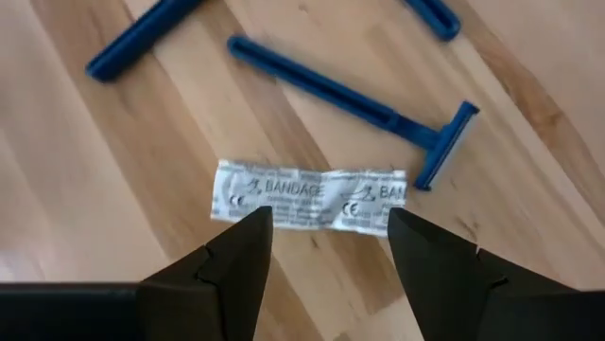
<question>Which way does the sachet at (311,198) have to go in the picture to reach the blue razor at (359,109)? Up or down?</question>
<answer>Up.</answer>
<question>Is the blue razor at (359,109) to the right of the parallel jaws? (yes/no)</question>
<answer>Yes.</answer>
